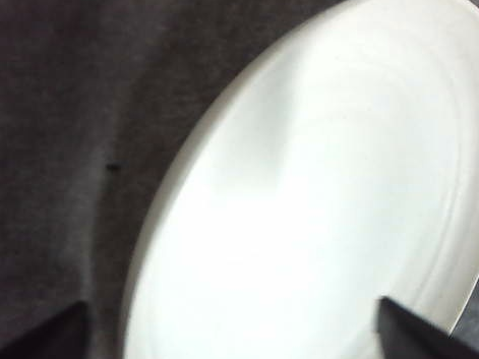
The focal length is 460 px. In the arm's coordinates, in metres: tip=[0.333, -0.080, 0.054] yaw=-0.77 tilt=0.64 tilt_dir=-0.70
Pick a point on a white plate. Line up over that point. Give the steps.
White plate: pixel (328, 221)
Where the gripper would land: (186, 275)
Error right in the image ≈ 0.067 m
Error up in the image ≈ 0.002 m
Image right, in the arm's axes = (cos(yaw), sin(yaw)) = (cos(-0.77), sin(-0.77)) = (0.718, -0.696)
Image up, in the arm's axes = (-sin(yaw), cos(yaw)) = (0.696, 0.718)
Move = error right × image right + error up × image up = 0.067 × (0.718, -0.696) + 0.002 × (0.696, 0.718) = (0.049, -0.045) m
Target = tip + move = (0.333, -0.080) + (0.049, -0.045) = (0.382, -0.125) m
Distance to move = √(0.049² + (-0.045)²) = 0.067 m
Already lined up (within 0.02 m)? 0.067 ≥ 0.02, so no
